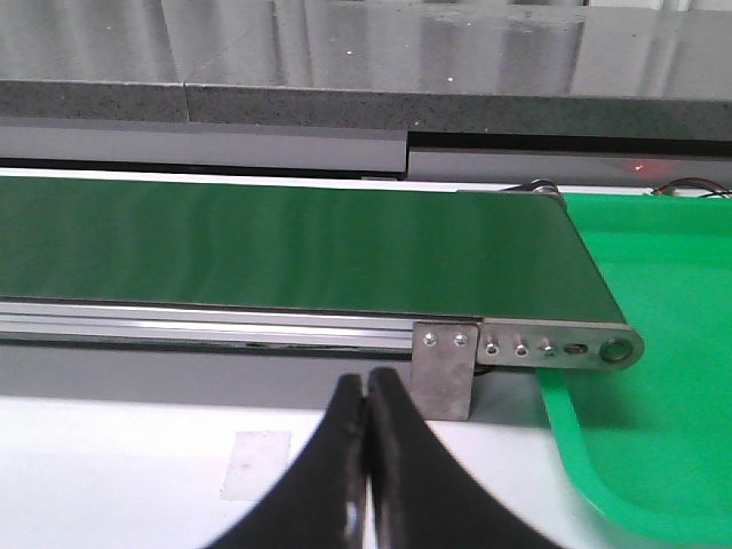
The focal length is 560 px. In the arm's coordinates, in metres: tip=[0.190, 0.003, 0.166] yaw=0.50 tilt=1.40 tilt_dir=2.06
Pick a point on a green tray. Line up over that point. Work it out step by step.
Green tray: at (644, 431)
Spot straight below the gripper: below the picture
Gap right in the picture: about 0.156 m
Gap up in the picture: about 0.139 m
Picture right, in the arm's axes = (cos(yaw), sin(yaw)) = (cos(0.50), sin(0.50)) = (0.878, 0.479)
Picture up, in the arm's axes = (-sin(yaw), cos(yaw)) = (-0.479, 0.878)
Move = gap right * picture right + gap up * picture up = 0.156 * (0.878, 0.479) + 0.139 * (-0.479, 0.878) = (0.070, 0.197) m
New position = tip + move = (0.190, 0.003) + (0.070, 0.197) = (0.260, 0.200) m
Length of the move = sqrt(0.070^2 + 0.197^2) = 0.209 m
Lined up to begin with (within 0.02 m)? 0.209 >= 0.02, so no
